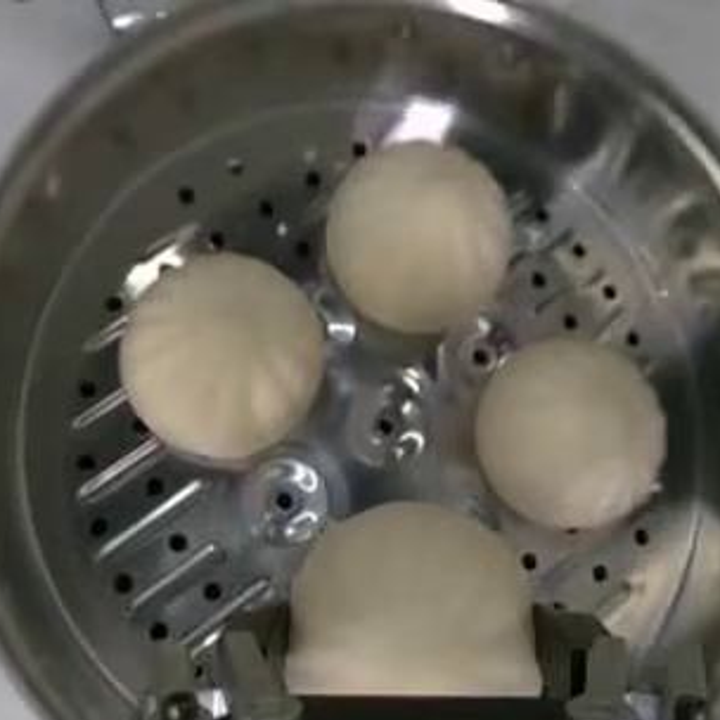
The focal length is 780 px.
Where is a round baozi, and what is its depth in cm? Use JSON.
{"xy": [226, 351], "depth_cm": 26.2}
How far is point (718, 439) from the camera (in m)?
0.309
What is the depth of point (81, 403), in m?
0.301
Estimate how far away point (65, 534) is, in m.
0.292
